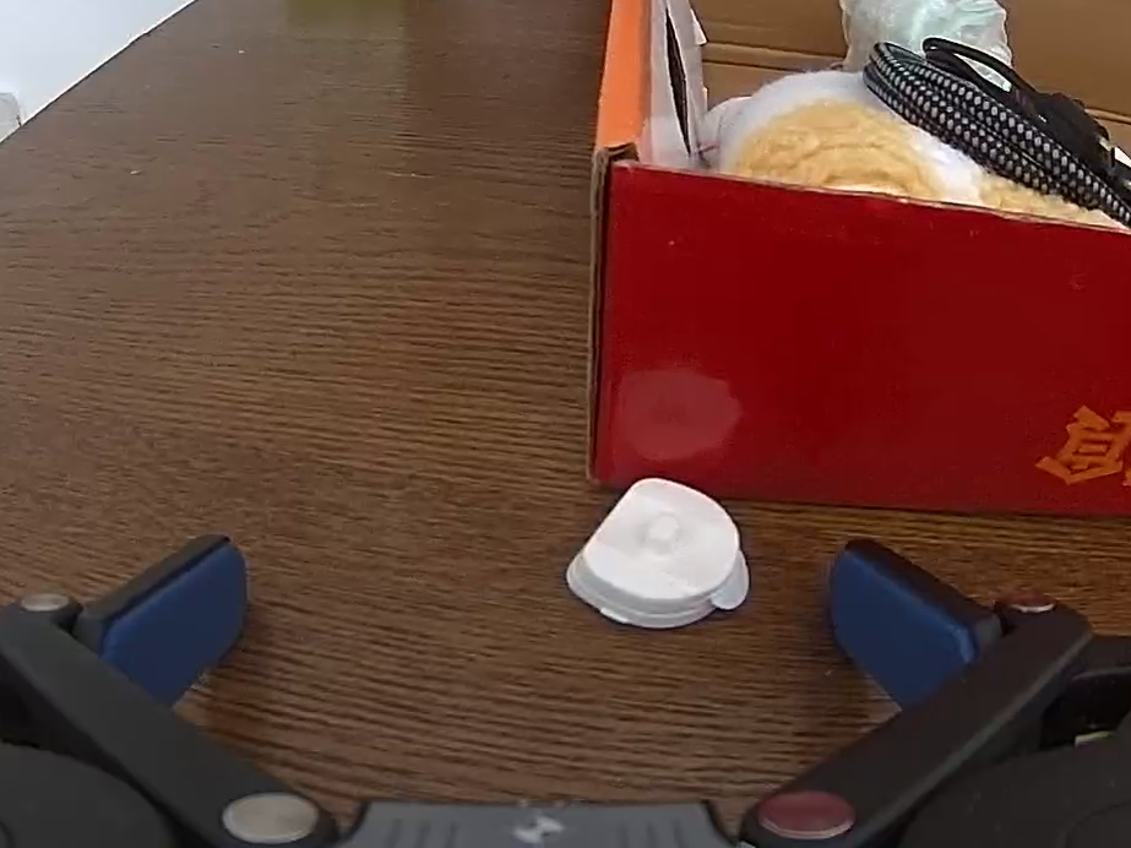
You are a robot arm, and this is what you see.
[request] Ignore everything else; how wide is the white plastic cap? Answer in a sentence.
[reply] The real-world width of the white plastic cap is close to 0.027 m.
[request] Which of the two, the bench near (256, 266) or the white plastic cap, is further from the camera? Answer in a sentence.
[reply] As for the bench and the white plastic cap, the farther away is the bench.
